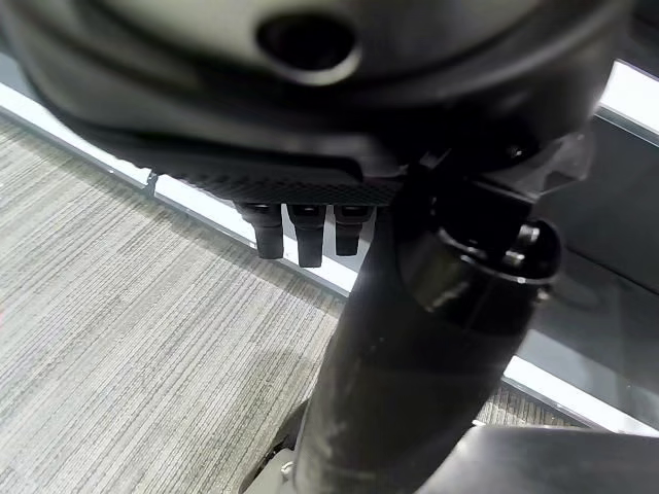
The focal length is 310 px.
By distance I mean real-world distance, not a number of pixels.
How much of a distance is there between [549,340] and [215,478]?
560 mm

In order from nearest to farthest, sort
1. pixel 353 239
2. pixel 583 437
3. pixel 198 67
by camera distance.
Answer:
1. pixel 198 67
2. pixel 353 239
3. pixel 583 437

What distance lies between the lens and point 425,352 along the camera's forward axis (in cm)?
6.6

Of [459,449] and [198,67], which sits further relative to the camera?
[459,449]

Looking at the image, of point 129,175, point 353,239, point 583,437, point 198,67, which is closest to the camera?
point 198,67

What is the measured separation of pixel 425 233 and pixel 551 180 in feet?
0.087

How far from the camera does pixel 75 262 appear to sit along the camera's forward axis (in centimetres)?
56.0

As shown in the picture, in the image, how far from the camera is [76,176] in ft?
2.091

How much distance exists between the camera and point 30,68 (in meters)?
0.047

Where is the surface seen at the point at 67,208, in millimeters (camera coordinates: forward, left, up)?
(602, 535, 98)

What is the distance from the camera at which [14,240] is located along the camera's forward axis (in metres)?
0.556

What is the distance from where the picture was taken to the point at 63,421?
0.453 meters

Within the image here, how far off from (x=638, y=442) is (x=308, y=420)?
19.0 centimetres

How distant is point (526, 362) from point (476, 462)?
381mm

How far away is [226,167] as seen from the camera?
6.0 centimetres

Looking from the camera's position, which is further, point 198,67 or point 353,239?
point 353,239

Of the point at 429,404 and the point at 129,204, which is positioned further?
the point at 129,204

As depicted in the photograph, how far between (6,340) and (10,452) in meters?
0.169

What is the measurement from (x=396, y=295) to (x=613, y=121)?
0.300 meters

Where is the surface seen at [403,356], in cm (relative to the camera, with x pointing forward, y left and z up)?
(6.9, -1.3, -2.1)

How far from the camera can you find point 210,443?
18.81 inches

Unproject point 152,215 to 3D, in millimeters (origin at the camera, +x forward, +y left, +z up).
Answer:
(630, 386, 88)

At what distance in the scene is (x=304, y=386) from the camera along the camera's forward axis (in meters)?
0.541
